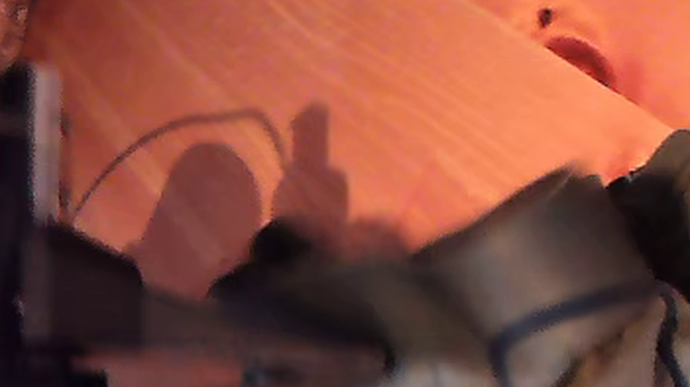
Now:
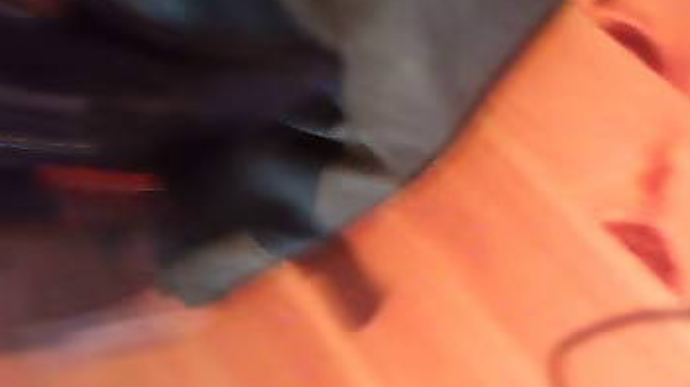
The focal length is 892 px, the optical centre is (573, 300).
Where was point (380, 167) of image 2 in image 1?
moved
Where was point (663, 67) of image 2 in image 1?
[612, 79]
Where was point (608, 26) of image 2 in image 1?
[555, 45]
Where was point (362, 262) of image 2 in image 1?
hidden
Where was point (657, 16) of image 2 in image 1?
[600, 25]
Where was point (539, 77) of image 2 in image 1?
[495, 106]
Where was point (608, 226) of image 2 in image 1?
hidden
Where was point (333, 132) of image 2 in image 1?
moved
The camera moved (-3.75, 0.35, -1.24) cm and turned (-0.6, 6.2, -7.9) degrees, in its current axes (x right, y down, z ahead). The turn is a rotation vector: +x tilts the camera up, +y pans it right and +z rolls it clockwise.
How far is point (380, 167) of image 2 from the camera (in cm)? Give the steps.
In image 1: it moved, so can't triangulate
Depth ≈ 32.3 cm
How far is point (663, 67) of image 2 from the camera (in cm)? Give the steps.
In image 1: (612, 79)
Lens distortion: small
Corrected for the turn = (612, 79) rotated by (0.6, -6.2, 7.9) degrees = (546, 70)
Parallax in x = 546 - 663 = -117 px
Pixels from centre = 546 - 573 = -27 px
Depth = (focal length · move right - pixels from centre · move ahead) / parallax = (892 · (-3.75) - (-27) · (-1.24)) / (-117) = (-3345 - 33.48) / (-117) = -3378.48 / (-117) = 28.9 cm
